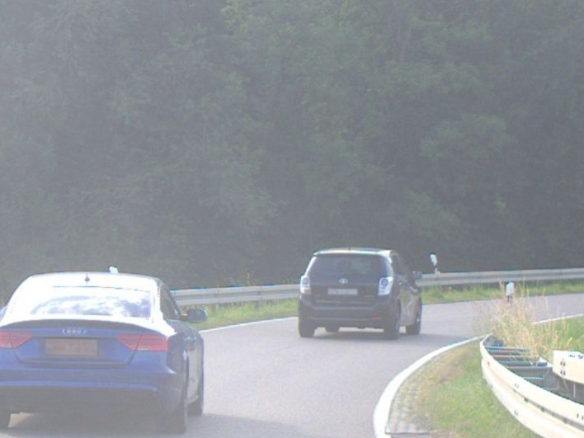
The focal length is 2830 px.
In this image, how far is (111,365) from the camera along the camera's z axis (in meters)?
22.9

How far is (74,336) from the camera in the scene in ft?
75.6

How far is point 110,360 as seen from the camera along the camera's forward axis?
23.2m

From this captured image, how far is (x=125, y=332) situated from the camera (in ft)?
75.6

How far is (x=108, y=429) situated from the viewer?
82.5ft

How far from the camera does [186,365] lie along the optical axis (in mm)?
23179

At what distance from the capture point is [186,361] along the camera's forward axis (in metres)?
23.2
